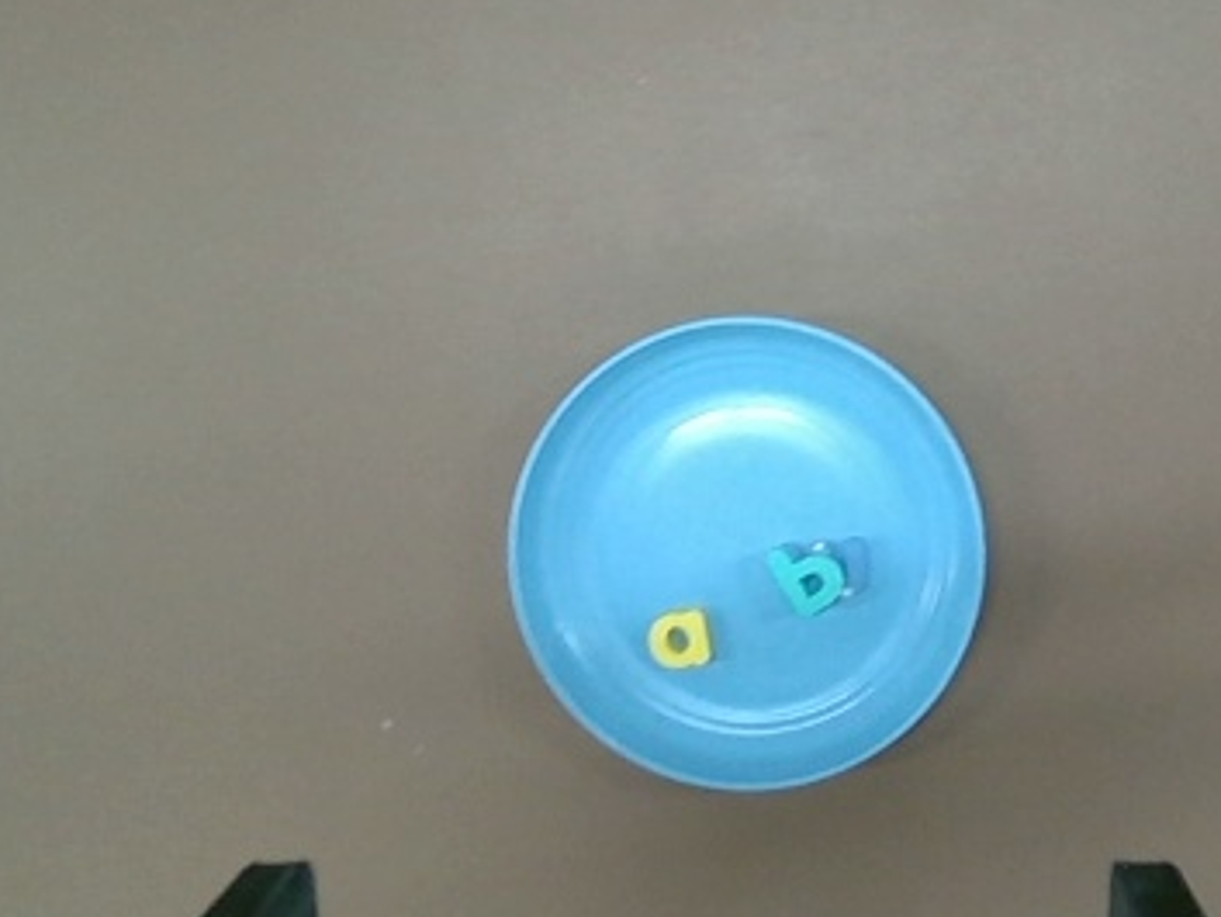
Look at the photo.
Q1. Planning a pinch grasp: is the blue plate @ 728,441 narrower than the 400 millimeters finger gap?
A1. Yep

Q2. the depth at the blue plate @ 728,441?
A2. About 569 millimeters

